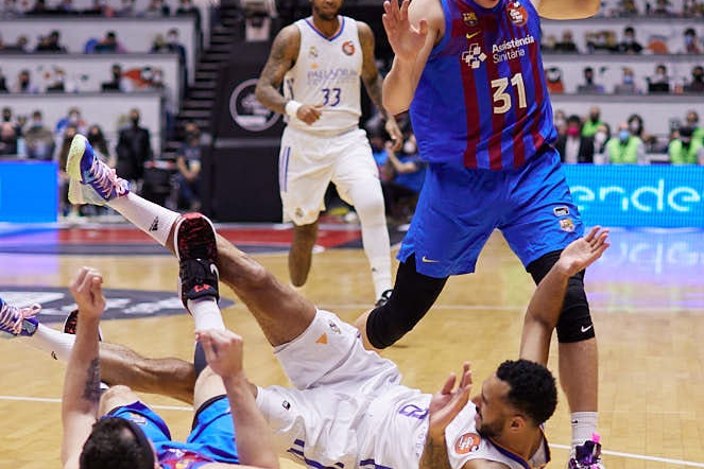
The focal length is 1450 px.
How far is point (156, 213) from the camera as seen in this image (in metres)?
5.56

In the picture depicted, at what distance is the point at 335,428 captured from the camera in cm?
505

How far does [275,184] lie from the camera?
20941 mm

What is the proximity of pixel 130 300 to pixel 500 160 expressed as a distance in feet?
19.2

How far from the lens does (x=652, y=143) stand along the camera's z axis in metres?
24.3

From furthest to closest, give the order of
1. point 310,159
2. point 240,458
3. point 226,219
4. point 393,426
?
1. point 226,219
2. point 310,159
3. point 393,426
4. point 240,458

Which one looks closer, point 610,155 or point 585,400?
point 585,400

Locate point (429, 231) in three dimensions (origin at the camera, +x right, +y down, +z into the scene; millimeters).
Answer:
(309, -11, 5823)

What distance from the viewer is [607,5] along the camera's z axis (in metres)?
27.4

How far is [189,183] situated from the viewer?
72.7ft

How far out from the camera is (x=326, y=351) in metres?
5.14

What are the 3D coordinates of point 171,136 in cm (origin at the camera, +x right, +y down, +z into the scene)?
(-322, -175, 2567)

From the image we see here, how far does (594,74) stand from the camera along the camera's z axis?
25713 mm

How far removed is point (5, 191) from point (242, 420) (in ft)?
59.0

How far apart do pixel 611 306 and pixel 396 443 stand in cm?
654

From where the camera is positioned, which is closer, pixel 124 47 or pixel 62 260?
pixel 62 260

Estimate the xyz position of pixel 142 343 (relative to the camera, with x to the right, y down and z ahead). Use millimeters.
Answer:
(-1267, 660, 8709)

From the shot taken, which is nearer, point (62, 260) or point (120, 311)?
point (120, 311)

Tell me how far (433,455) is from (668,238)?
14.9 metres

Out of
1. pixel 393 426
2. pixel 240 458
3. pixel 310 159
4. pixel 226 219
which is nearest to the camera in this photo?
pixel 240 458

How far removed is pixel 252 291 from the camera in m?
5.07

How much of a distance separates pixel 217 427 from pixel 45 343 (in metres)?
1.28

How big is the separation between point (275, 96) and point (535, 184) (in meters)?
4.28
